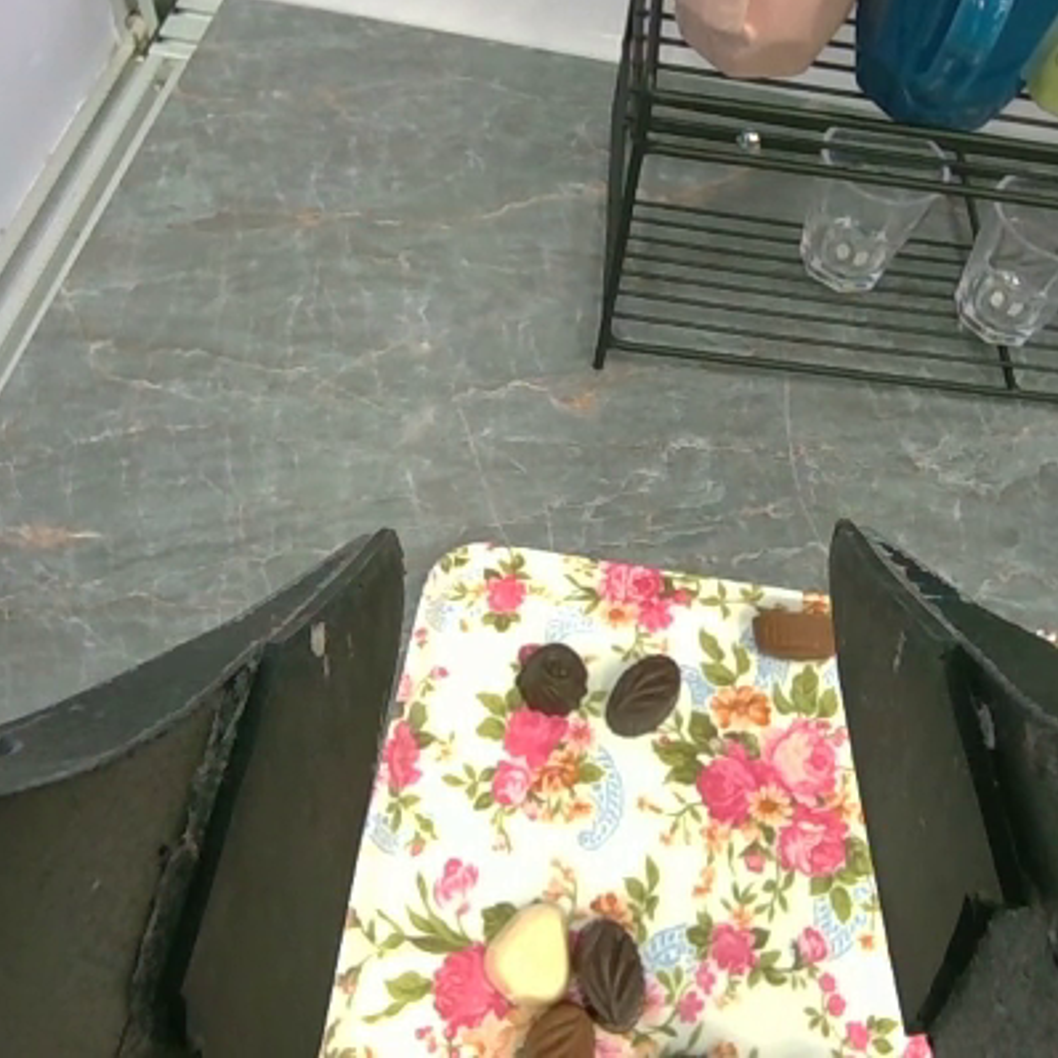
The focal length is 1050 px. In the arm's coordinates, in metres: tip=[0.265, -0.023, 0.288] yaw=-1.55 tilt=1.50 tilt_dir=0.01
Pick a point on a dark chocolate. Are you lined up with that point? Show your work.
Dark chocolate: at (554, 673)
Going straight down, the gripper lands at: (519, 916)
Offset right in the picture ≈ 0.008 m
Offset up in the picture ≈ 0.090 m
Picture right, in the arm's axes = (cos(yaw), sin(yaw)) = (cos(-1.55), sin(-1.55)) = (0.021, -1.000)
Picture up, in the arm's axes = (-sin(yaw), cos(yaw)) = (1.000, 0.021)
Move = offset right * picture right + offset up * picture up = 0.008 * (0.021, -1.000) + 0.090 * (1.000, 0.021) = (0.090, -0.006) m
Target = tip + move = (0.265, -0.023) + (0.090, -0.006) = (0.355, -0.029) m
Length of the move = sqrt(0.090^2 + (-0.006)^2) = 0.090 m
Lined up (within 0.02 m)? 0.090 >= 0.02, so no
